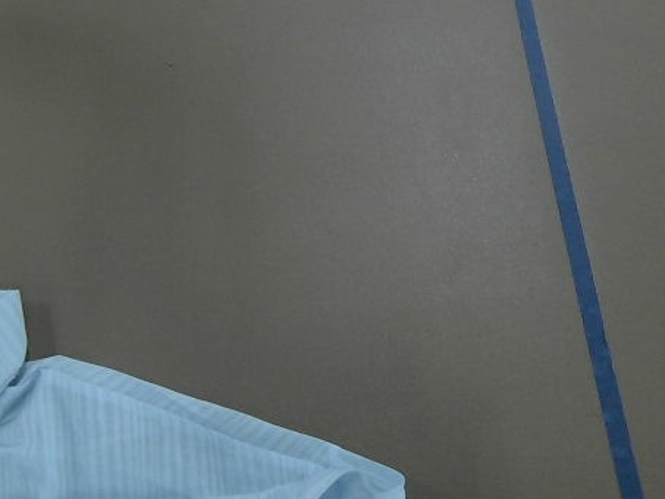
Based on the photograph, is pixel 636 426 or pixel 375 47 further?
pixel 375 47

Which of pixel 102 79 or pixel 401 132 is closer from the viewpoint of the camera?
pixel 401 132

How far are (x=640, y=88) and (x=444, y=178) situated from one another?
0.13 metres

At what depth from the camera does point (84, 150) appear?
38.8 cm

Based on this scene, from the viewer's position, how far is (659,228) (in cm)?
34.8

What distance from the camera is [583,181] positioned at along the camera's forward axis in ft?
1.19

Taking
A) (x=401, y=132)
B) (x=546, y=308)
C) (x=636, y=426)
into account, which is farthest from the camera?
(x=401, y=132)

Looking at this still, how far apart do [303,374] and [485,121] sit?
17.4cm

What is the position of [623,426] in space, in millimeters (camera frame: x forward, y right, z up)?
(311, 135, -82)

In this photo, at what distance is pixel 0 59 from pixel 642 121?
37.9 centimetres

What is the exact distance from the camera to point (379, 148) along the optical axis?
0.38 metres

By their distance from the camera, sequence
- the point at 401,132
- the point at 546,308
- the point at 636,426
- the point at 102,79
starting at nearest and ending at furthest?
the point at 636,426 < the point at 546,308 < the point at 401,132 < the point at 102,79

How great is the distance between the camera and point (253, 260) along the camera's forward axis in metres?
0.35

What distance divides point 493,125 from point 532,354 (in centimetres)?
13.1

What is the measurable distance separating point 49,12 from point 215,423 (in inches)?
11.11

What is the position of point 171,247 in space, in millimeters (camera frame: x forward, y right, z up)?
(361, -85, 1)

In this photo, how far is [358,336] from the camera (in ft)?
1.10

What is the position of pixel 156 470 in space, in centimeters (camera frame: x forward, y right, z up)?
(31.5, -8.1, -10.2)

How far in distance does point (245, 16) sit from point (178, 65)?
0.171 feet

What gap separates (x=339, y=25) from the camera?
412 millimetres

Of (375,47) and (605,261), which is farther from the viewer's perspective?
(375,47)

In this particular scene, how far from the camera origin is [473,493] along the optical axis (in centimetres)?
30.4

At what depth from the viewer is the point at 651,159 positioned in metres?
0.36
